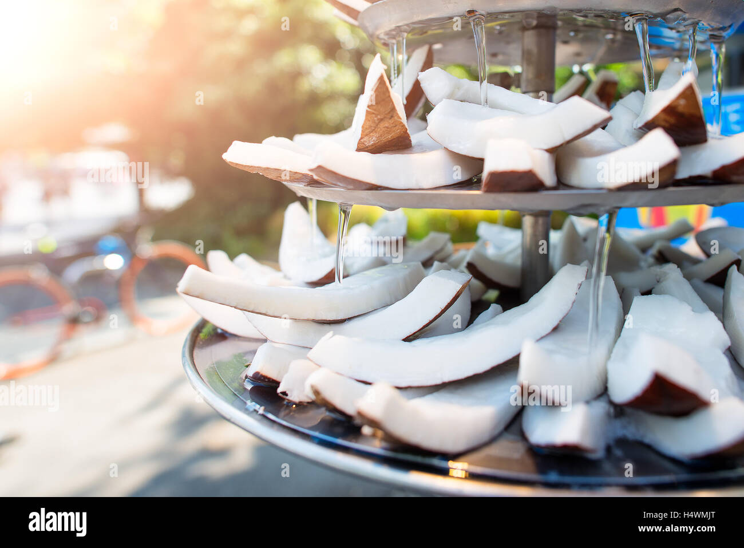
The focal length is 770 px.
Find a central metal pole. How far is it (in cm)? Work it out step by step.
Position in the image: (540, 90)
Edge pixels: (529, 298), (540, 12)
Size in the image = √((540 - 529)² + (298 - 12)²) = 286 px
Actual size ≈ 15.7 cm
Depth = focal length × actual size / size in the image = 770 × 15.7 / 286 = 42.3 cm
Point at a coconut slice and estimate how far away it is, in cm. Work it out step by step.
Position in the image: (453, 345)
Edge pixels: (317, 363), (572, 305)
Size in the image = √((572 - 317)² + (363 - 305)²) = 262 px
Actual size ≈ 10.3 cm
Depth = focal length × actual size / size in the image = 770 × 10.3 / 262 = 30.3 cm
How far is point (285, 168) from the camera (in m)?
0.324
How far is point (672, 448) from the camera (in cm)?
26.7
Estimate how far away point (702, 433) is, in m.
0.263
